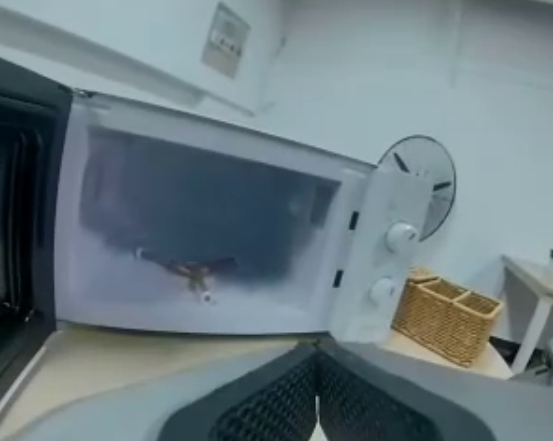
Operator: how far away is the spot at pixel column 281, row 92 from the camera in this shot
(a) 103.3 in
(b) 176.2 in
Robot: a
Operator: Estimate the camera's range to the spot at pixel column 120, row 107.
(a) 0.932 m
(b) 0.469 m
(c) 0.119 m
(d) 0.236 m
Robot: d
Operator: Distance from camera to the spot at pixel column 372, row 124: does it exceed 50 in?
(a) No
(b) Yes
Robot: b
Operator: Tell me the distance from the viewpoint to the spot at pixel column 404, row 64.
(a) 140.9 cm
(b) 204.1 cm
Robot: b
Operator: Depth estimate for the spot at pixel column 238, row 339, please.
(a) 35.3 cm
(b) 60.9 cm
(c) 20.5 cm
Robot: a
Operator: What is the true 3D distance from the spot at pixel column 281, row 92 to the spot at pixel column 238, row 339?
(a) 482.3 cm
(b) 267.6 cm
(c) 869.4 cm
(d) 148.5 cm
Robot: b
